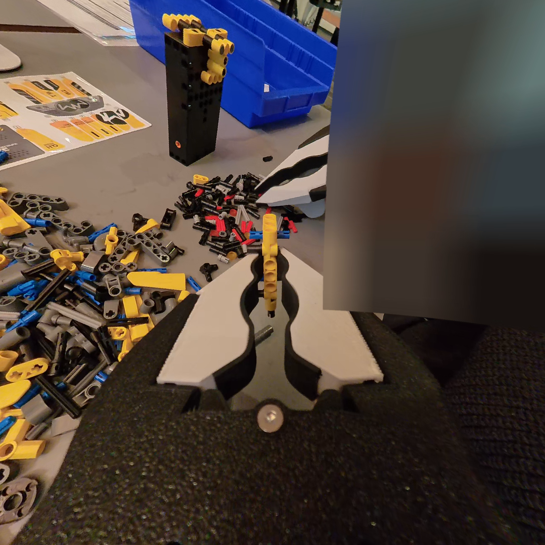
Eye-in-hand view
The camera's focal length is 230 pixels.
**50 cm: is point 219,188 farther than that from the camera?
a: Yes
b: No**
b

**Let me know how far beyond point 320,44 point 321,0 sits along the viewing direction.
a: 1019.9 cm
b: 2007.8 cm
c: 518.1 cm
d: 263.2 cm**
d

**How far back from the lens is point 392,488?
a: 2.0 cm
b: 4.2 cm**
b

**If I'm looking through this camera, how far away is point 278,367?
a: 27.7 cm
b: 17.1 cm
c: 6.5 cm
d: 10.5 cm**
b

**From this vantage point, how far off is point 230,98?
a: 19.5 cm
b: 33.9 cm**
b

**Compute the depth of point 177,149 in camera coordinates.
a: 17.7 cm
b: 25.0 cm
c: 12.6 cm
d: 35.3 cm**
b

